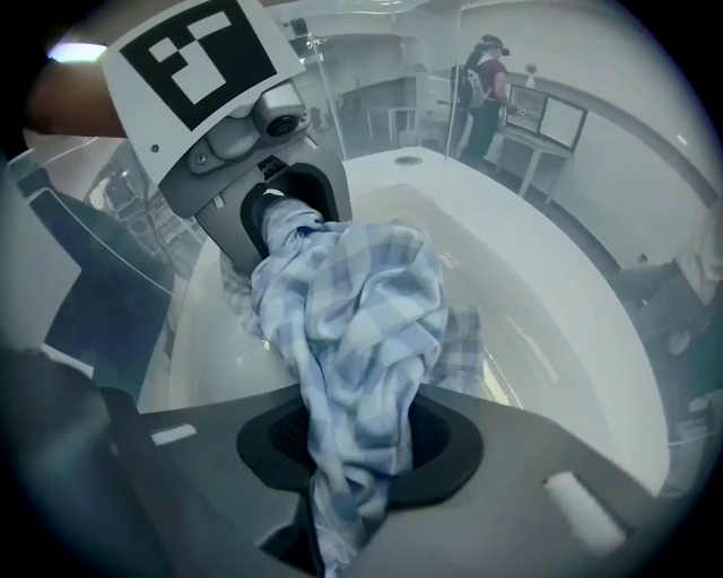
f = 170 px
Which one is closer to the lens, the spot at pixel column 451, row 165 or the spot at pixel column 441, row 200, in this image? Answer: the spot at pixel column 441, row 200
Taking depth into account, what's the distance between the spot at pixel column 441, row 200 and the spot at pixel column 451, row 165 in centimetres? A rough figure will do. Answer: 37 cm
